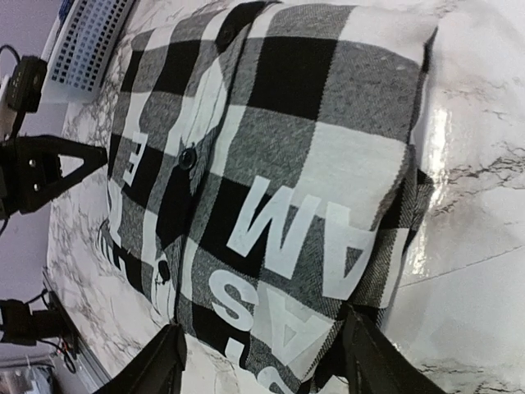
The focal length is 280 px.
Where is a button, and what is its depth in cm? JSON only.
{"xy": [189, 156], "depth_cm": 14.6}
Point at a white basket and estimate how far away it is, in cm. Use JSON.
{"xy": [83, 49], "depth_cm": 34.0}
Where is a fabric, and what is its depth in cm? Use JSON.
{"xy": [267, 200], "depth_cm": 12.1}
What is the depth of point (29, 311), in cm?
40.4
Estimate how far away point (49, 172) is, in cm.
22.2
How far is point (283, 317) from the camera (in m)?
0.117
